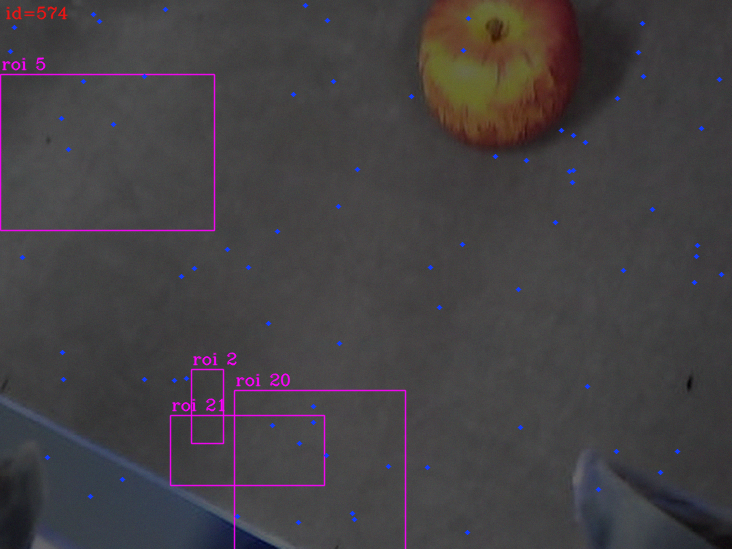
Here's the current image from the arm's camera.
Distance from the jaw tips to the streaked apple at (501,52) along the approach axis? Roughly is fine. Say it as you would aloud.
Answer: twenty-two centimetres
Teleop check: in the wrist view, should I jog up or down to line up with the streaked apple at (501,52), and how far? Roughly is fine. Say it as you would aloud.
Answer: up by six centimetres
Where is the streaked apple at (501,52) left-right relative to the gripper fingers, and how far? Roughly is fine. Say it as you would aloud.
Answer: right by eight centimetres
